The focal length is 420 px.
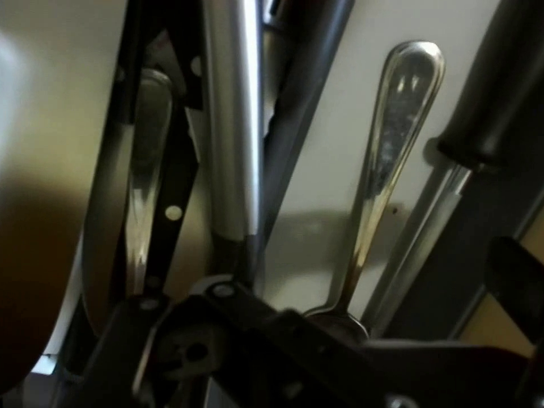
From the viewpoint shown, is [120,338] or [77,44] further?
[77,44]

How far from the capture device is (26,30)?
0.140 meters

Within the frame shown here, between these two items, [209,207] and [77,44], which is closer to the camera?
[77,44]

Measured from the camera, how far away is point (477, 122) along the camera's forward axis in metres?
0.185

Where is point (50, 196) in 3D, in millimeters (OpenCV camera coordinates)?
(-87, -3, 168)

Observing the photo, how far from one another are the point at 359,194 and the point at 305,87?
68 millimetres

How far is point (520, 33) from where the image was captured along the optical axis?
6.68 inches

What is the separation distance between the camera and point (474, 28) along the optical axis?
0.176 m

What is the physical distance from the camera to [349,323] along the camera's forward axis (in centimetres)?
23.4

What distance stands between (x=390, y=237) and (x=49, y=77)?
0.171 m

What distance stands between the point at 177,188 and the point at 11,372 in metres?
0.130

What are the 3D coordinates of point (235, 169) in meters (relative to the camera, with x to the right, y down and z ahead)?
(-0.014, -0.014, 0.163)

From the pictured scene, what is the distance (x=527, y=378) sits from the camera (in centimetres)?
7.2

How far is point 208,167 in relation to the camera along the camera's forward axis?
17.8 centimetres

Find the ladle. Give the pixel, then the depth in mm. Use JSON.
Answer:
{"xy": [234, 130], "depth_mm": 155}

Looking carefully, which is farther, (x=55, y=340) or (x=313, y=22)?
(x=55, y=340)

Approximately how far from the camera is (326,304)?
0.792ft

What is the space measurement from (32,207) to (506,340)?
21.5cm

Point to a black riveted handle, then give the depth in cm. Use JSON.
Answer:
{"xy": [168, 237], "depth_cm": 19.8}
